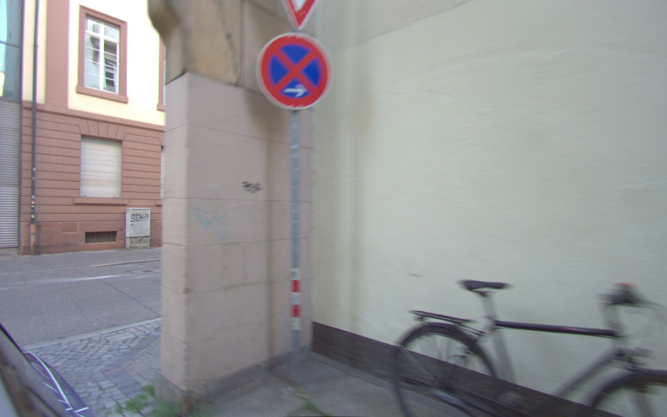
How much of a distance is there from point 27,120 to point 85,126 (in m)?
1.56

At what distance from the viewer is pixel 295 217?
3298 mm

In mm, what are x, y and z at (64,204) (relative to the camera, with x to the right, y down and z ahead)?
(-8974, -85, 11773)

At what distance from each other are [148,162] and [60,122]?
3.03 metres

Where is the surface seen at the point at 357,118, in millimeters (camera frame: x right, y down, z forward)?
(270, -785, 3153)

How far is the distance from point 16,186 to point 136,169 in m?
3.53

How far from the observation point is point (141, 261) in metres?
11.3

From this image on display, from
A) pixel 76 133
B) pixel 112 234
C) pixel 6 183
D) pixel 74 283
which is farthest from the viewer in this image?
pixel 112 234

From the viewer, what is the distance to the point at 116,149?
43.1 feet

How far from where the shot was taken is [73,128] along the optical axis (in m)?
11.9

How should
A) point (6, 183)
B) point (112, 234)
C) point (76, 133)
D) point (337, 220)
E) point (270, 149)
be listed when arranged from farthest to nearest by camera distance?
point (112, 234)
point (76, 133)
point (6, 183)
point (337, 220)
point (270, 149)

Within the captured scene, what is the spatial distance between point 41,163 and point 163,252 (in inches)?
186

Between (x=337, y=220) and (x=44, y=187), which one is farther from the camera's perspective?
(x=44, y=187)

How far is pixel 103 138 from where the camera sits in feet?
41.4

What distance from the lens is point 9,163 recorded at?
35.9ft

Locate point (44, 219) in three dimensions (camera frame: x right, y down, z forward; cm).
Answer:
(-934, 37, 1139)

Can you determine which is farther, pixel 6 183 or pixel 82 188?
pixel 82 188

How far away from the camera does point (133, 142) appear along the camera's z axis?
13.3 m

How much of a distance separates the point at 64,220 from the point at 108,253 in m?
1.72

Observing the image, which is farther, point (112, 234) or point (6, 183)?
point (112, 234)

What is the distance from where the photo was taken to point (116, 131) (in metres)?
12.9

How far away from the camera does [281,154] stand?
3166mm

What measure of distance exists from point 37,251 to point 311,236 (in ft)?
39.9
